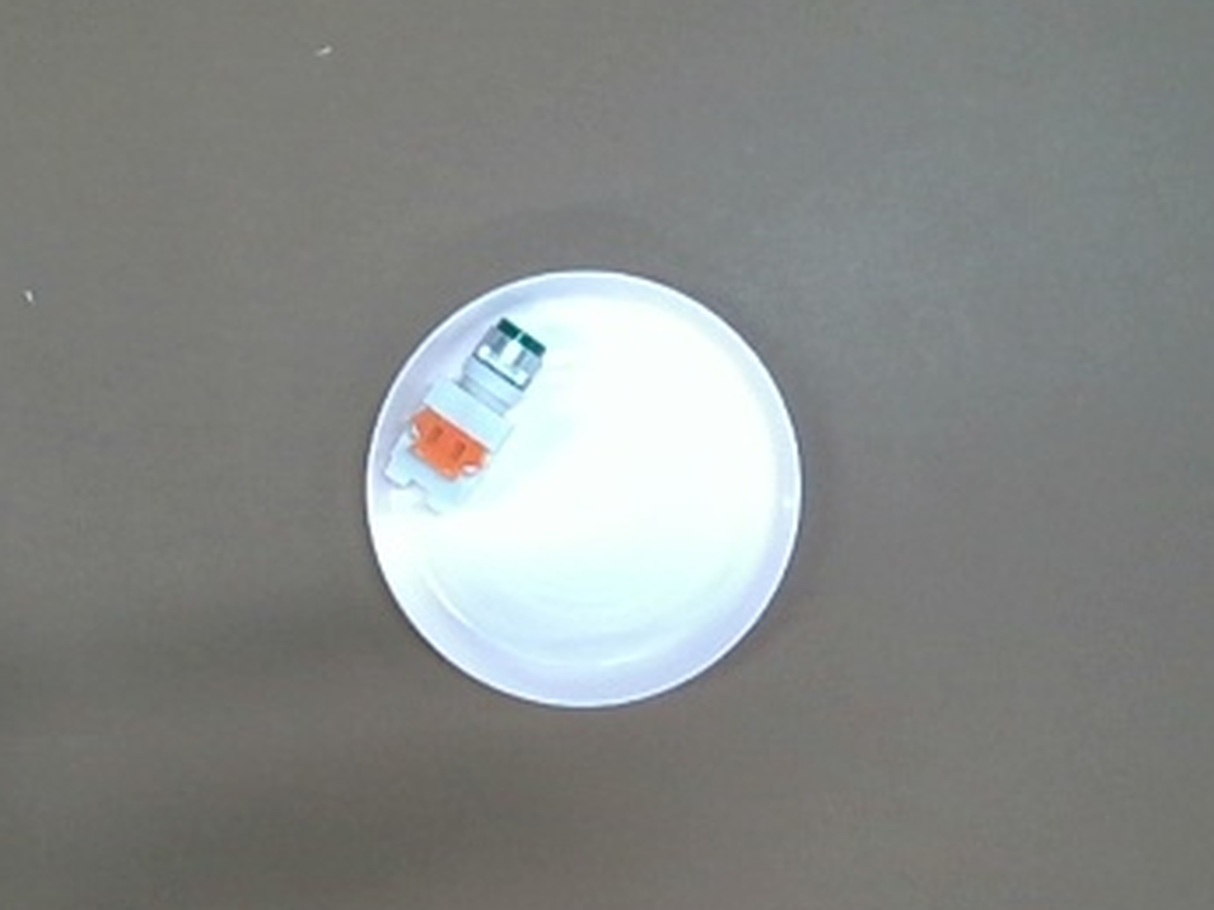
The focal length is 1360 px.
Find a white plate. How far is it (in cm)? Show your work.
Position in the image: (641, 533)
Edges: (365, 491), (799, 491)
Size in pixels = 799 - 365 = 434 px
Actual size ≈ 18.5 cm
Depth = focal length × actual size / size in pixels = 1360 × 18.5 / 434 = 58.0 cm
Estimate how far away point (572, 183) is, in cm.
57.2
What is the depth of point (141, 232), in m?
0.586
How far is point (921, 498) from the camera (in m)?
0.582
